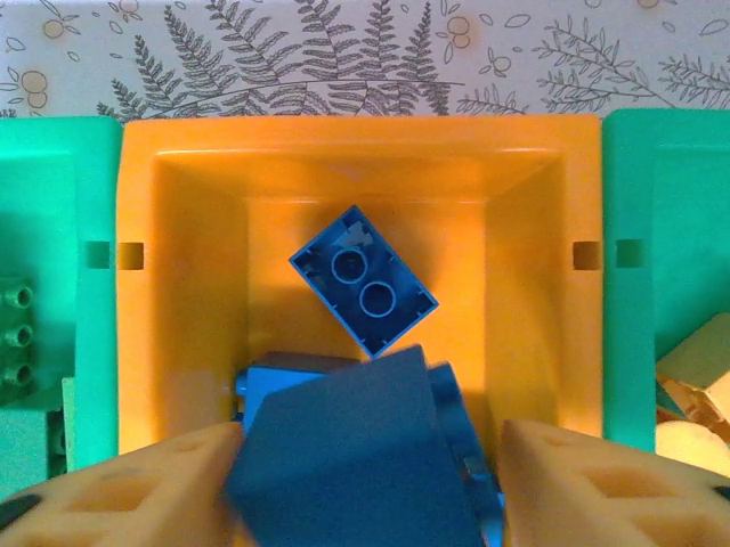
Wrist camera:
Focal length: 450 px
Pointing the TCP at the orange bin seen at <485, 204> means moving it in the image up.
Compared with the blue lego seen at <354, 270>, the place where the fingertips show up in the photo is lower.
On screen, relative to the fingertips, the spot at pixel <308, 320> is higher.
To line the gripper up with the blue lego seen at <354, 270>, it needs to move 6mm left.
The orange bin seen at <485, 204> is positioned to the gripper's right.
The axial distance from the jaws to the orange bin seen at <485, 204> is 105mm.
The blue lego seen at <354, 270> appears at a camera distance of 167mm.
